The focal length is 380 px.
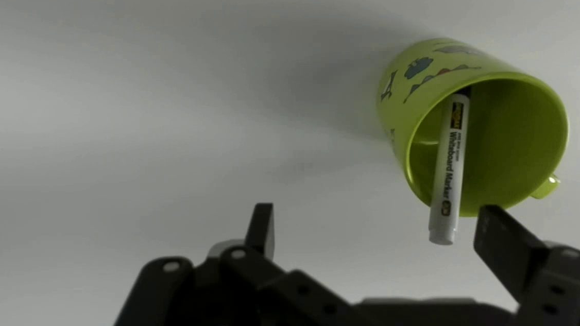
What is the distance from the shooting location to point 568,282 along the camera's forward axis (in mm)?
91

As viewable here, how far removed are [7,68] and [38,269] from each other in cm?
19.7

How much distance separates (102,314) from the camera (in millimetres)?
401

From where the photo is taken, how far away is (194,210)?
33.4cm

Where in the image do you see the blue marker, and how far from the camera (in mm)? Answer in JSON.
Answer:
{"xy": [450, 166], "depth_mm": 208}

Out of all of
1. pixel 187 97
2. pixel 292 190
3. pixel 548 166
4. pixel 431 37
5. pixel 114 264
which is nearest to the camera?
pixel 548 166

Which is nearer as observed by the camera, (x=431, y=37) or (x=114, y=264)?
(x=431, y=37)

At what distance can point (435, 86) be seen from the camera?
0.628 feet

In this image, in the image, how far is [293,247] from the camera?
1.151 ft

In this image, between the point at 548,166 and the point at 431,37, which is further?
the point at 431,37

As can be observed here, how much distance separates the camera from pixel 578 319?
7.9 centimetres

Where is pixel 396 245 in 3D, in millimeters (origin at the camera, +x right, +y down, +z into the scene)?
(100, 77, 347)

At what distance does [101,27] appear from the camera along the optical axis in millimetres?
263

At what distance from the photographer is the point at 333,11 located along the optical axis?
0.25 meters

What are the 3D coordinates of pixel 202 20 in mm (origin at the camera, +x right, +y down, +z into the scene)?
(-59, -95, 259)

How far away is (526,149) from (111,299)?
393 mm

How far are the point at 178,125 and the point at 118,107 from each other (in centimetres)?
4.5

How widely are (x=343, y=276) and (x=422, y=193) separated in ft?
0.61
